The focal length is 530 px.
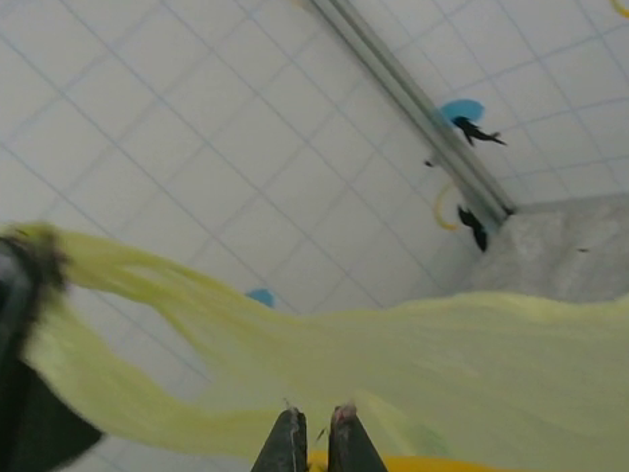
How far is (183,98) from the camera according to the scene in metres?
0.625

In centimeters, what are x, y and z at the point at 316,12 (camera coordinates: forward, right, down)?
(69.6, 0.2, -29.3)

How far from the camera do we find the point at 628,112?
558mm

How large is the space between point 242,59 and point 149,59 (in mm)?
113

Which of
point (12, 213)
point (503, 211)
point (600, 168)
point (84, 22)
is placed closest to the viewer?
point (12, 213)

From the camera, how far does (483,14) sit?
0.579 m

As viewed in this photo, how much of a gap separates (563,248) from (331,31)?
0.404 metres

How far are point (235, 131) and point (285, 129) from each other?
0.219ft

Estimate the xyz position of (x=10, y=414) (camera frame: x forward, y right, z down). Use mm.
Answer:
(130, -77, 45)

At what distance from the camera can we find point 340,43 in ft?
2.335

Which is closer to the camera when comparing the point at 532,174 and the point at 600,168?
the point at 600,168

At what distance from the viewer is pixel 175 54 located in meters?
0.623

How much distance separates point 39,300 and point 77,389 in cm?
2.5

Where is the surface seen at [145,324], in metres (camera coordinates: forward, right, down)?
(0.596, -0.193, 0.101)

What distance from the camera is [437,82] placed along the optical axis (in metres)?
0.707

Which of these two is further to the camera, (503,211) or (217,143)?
(503,211)

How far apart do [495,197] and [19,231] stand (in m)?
0.755

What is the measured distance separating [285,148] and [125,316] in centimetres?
28.4

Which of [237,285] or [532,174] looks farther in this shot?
[532,174]

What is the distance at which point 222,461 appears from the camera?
626 mm

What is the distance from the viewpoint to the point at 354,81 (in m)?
0.725

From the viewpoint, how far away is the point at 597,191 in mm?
671

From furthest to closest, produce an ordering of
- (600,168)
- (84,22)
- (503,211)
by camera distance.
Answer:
(503,211)
(600,168)
(84,22)
